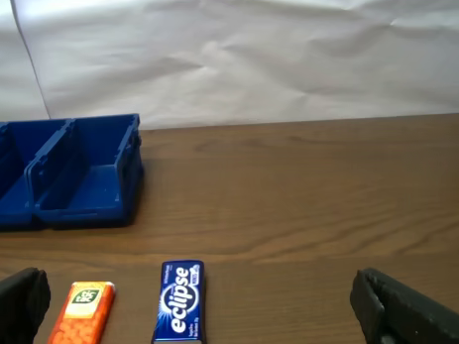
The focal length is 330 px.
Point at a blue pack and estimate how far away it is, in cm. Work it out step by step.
Position in the image: (180, 307)
Edge pixels: (159, 301), (202, 301)
Size in the image = 202 - 159 = 43 px
True size: about 3.5 cm
Distance = focal length * true size / size in the image = 330 * 3.5 / 43 = 26.9 cm
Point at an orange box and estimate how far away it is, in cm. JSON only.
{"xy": [81, 320], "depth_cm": 25.8}
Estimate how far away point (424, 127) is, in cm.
58.3
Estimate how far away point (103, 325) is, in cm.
26.4
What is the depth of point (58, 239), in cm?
36.8
